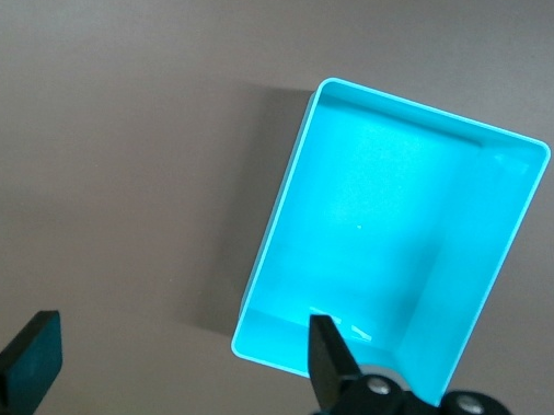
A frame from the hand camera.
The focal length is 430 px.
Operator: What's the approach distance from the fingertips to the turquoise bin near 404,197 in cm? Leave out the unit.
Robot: 36.3
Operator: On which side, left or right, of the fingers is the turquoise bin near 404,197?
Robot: right
